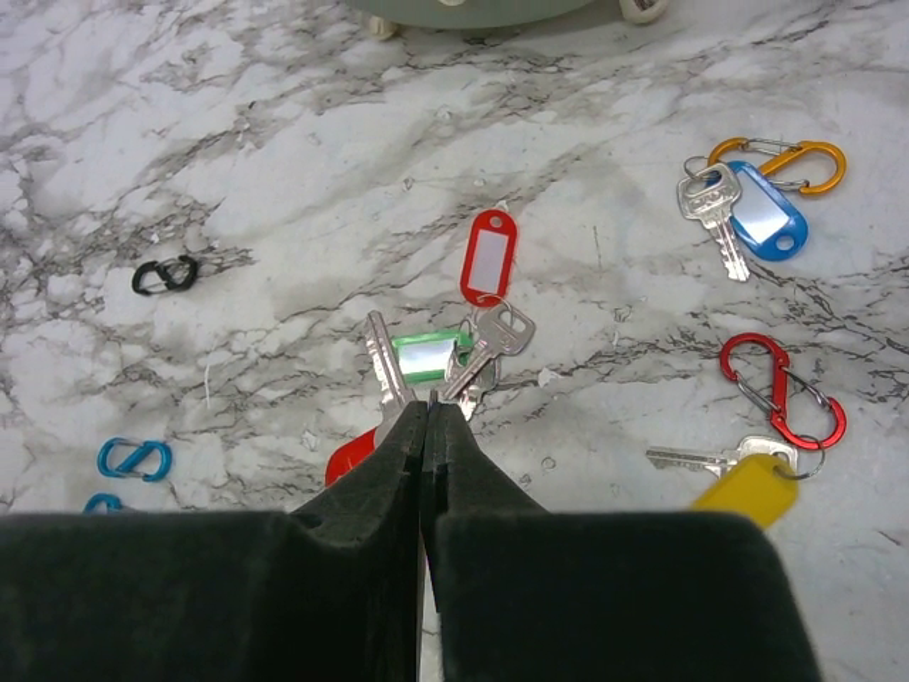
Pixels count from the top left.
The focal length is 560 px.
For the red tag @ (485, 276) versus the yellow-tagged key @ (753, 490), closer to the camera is the yellow-tagged key.
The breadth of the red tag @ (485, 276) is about 2.2 cm.
